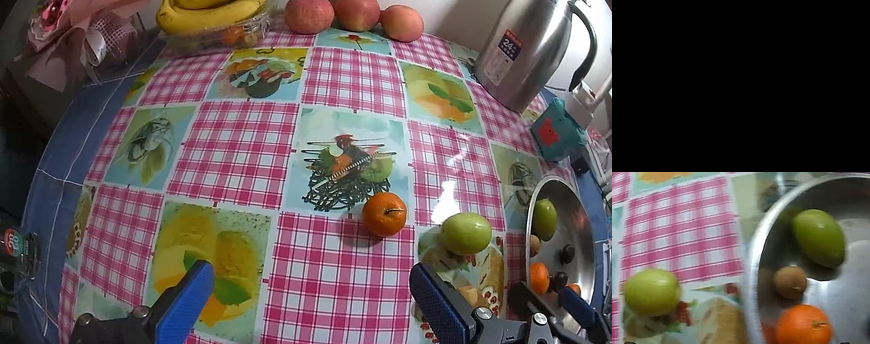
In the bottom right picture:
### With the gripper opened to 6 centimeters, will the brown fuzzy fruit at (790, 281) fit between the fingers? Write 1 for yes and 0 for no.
1

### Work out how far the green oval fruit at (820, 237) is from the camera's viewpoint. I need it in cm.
17.1 centimeters

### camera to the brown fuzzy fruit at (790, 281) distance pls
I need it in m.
0.170 meters

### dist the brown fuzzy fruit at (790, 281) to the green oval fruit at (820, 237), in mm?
42 millimeters

